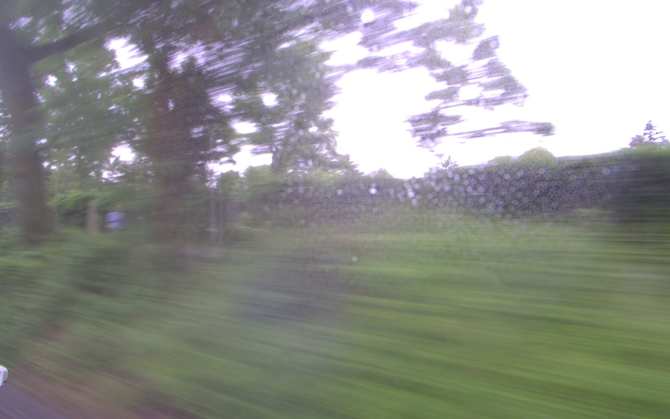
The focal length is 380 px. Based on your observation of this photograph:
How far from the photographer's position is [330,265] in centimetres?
263

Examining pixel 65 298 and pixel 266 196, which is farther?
pixel 266 196

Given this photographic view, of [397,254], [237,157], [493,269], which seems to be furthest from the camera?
[237,157]

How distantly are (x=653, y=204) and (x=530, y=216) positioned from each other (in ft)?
7.48

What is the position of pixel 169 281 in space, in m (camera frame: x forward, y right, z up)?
(4.85, -2.11, -0.88)

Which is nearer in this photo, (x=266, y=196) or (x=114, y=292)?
(x=114, y=292)

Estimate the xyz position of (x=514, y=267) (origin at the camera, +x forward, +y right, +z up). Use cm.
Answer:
(224, 108, -34)

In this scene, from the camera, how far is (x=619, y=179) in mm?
8018

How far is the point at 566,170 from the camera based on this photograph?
8.47 m

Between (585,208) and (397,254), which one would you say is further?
(585,208)

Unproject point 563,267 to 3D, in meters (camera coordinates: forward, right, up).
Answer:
(2.37, 1.45, -0.35)

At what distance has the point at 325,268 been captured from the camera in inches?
110

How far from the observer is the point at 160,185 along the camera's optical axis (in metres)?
4.98

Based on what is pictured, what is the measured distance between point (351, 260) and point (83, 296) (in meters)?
3.52

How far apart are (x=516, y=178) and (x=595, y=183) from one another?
1.59 m

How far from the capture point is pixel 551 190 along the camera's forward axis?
871 cm

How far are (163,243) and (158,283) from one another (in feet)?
1.59

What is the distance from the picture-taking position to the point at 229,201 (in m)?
15.6

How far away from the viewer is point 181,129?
4292 millimetres

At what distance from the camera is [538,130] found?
12836 millimetres

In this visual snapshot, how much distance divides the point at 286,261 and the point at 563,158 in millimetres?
8351

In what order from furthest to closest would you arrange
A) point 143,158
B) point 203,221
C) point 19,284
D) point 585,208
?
point 203,221 → point 585,208 → point 19,284 → point 143,158

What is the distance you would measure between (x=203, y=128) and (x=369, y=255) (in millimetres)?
3816
